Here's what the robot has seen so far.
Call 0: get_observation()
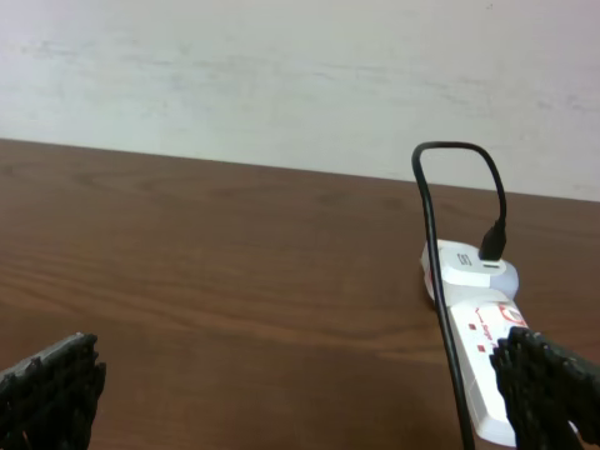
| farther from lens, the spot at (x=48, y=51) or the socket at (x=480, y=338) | the spot at (x=48, y=51) |
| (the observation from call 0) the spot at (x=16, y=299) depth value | 13.1 inches |
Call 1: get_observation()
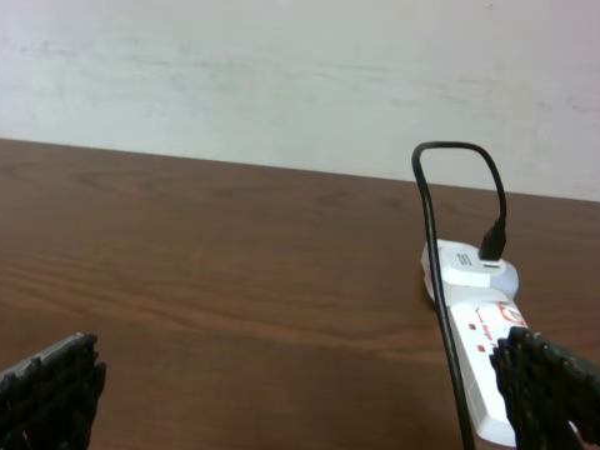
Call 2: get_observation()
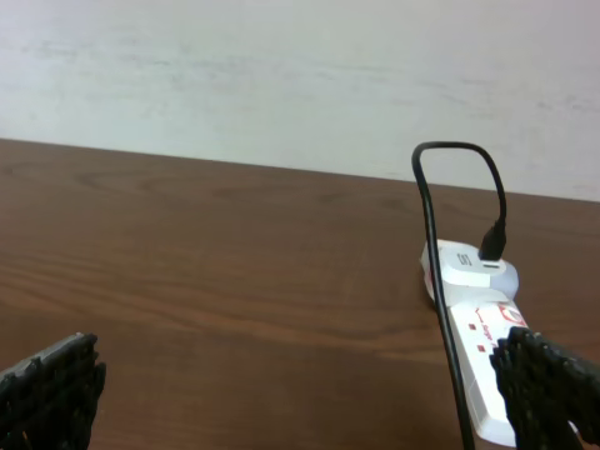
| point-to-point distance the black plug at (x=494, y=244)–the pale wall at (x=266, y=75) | 14.7 inches |
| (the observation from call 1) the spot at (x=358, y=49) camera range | 20.8 inches |
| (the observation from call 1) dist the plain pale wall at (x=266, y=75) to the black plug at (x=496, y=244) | 14.7 inches |
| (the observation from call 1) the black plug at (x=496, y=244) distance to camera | 13.2 inches |
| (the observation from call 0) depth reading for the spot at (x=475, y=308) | 13.1 inches |
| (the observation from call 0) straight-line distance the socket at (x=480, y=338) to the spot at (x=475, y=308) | 1.3 inches |
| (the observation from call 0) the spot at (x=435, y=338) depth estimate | 13.0 inches |
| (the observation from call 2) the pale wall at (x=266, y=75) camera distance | 21.8 inches |
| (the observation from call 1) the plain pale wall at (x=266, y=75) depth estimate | 21.8 inches |
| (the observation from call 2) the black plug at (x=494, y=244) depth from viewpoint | 13.2 inches |
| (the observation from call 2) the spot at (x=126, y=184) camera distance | 20.9 inches |
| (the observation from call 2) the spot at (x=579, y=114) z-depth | 21.6 inches |
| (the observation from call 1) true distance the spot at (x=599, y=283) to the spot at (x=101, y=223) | 20.8 inches |
